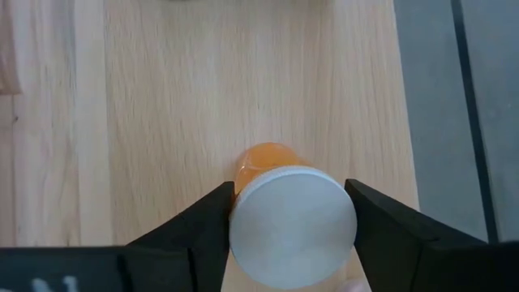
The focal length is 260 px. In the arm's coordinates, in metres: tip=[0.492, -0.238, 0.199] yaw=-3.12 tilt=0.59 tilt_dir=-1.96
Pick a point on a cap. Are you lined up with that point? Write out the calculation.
Cap: pixel (293, 231)
Going straight down, the gripper lands at: (288, 193)
Gap right in the image ≈ -0.006 m
Gap up in the image ≈ -0.013 m
Image right, in the arm's axes = (cos(yaw), sin(yaw)) = (cos(-3.12), sin(-3.12)) = (-1.000, -0.022)
Image up, in the arm's axes = (-sin(yaw), cos(yaw)) = (0.022, -1.000)
Move = gap right × image right + gap up × image up = -0.006 × (-1.000, -0.022) + (-0.013) × (0.022, -1.000) = (0.006, 0.013) m
Goal = tip + move = (0.492, -0.238) + (0.006, 0.013) = (0.498, -0.225) m
Length of the move = √(0.006² + 0.013²) = 0.014 m
Lined up (within 0.02 m)? 0.014 < 0.02, so yes
